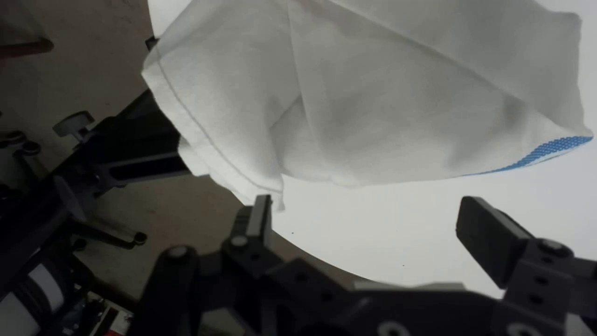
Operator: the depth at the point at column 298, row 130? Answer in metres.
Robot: 0.172 m.
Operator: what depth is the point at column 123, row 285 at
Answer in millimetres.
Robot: 2195 mm.
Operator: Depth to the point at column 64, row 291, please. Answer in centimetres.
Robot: 136.8 cm.
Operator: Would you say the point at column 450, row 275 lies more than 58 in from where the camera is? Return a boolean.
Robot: False
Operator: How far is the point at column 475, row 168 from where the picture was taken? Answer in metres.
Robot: 0.174 m.
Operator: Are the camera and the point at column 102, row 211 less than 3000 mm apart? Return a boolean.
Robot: True
